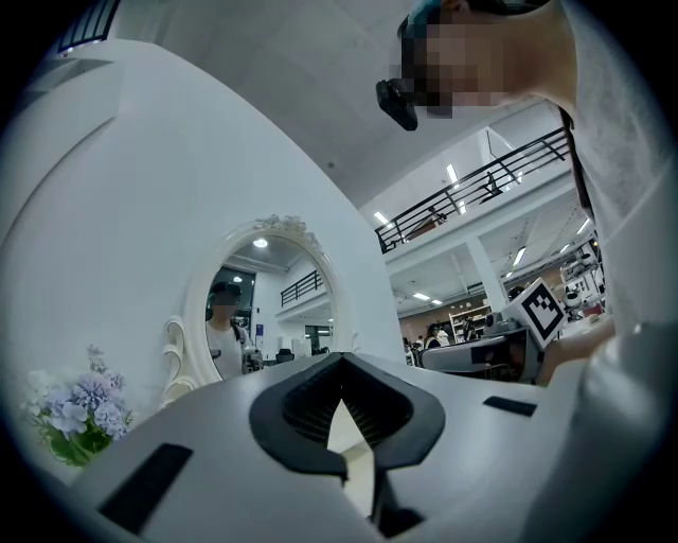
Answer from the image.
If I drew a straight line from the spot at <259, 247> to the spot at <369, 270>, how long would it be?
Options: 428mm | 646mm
646mm
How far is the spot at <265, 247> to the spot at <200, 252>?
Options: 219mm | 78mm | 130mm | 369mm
219mm
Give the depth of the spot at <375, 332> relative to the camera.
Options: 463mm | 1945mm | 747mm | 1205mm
747mm
